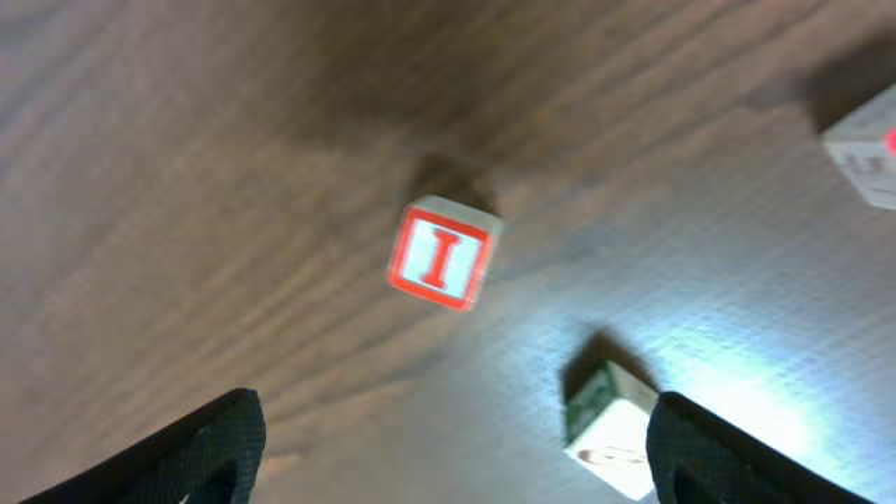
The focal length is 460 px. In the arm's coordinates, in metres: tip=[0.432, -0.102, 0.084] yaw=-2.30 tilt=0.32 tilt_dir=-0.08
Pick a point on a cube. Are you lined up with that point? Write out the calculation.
Cube: pixel (445, 240)
Where the gripper would land: (494, 290)
Gap right in the picture: about -0.013 m
Gap up in the picture: about 0.026 m
Picture right, in the arm's axes = (cos(yaw), sin(yaw)) = (cos(-2.30), sin(-2.30)) = (-0.666, -0.746)
Picture up, in the arm's axes = (-sin(yaw), cos(yaw)) = (0.746, -0.666)
Move = gap right * picture right + gap up * picture up = -0.013 * (-0.666, -0.746) + 0.026 * (0.746, -0.666) = (0.028, -0.008) m
Target = tip + move = (0.432, -0.102) + (0.028, -0.008) = (0.460, -0.110) m
Length of the move = sqrt(0.028^2 + (-0.008)^2) = 0.029 m
Lined up (within 0.02 m)? 0.029 >= 0.02, so no
